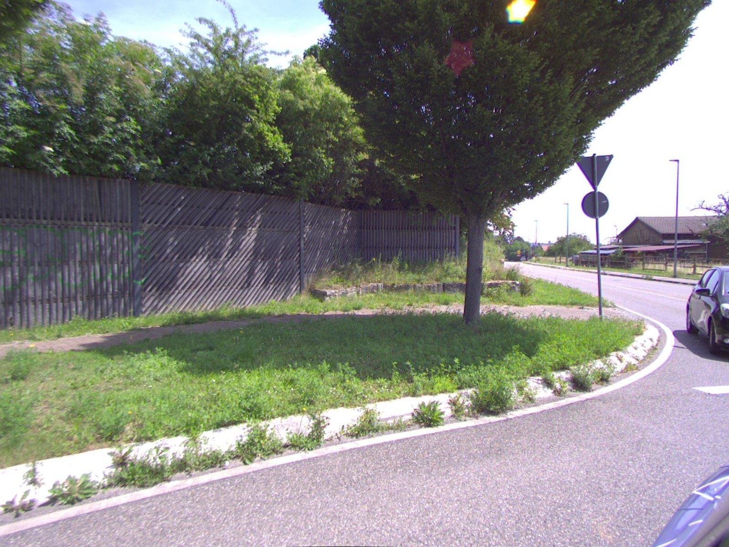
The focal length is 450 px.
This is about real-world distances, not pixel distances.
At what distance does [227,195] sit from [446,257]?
8464 mm

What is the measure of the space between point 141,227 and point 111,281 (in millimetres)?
1317

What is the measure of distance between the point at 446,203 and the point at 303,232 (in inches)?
235

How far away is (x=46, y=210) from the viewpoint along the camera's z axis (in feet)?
27.8

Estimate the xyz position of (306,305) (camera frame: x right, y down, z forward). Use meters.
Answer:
(-1.54, 0.81, 11.94)

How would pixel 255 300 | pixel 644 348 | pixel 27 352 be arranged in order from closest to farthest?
pixel 27 352 → pixel 644 348 → pixel 255 300

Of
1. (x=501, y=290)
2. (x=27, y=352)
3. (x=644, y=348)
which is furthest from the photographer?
(x=501, y=290)

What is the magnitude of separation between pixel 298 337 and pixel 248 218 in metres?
5.69

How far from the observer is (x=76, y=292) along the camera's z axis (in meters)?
8.88

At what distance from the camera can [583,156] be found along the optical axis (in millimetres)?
9033

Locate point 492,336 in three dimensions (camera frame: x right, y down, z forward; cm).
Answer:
(194, 91, 697)

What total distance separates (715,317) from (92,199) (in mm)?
11986

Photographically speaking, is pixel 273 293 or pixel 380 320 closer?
pixel 380 320

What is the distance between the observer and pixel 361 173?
47.8 ft

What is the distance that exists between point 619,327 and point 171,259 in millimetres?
9399

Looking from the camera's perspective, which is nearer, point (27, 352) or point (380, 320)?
point (27, 352)

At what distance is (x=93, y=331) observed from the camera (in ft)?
26.7

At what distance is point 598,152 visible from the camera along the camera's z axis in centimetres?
1020

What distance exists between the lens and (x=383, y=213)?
17.4 meters

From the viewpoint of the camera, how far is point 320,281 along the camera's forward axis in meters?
14.0

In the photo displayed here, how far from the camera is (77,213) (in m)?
8.84

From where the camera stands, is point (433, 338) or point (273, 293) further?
point (273, 293)

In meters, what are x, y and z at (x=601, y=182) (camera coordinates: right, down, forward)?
(5.21, -1.93, 10.21)
